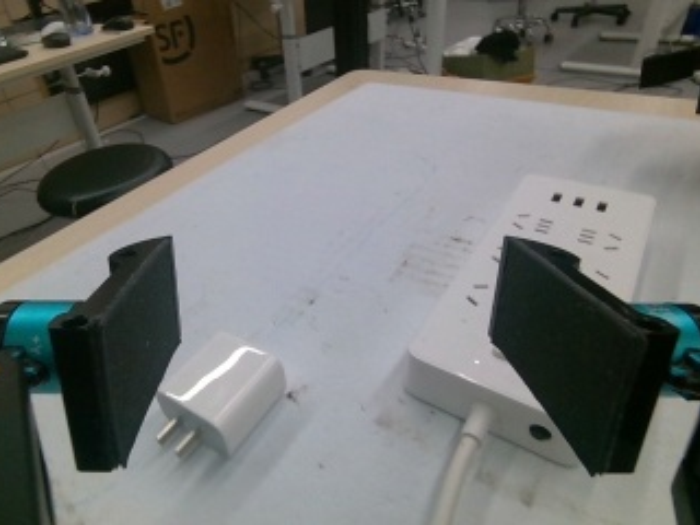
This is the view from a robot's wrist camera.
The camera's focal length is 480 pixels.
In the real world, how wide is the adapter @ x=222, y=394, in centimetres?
Around 6.1 cm.
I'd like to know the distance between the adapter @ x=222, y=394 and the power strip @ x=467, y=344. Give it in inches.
Around 4.8 in.
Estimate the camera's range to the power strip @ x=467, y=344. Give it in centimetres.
Around 23.4 cm.
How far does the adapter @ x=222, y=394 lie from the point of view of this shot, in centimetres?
Around 22.8 cm.
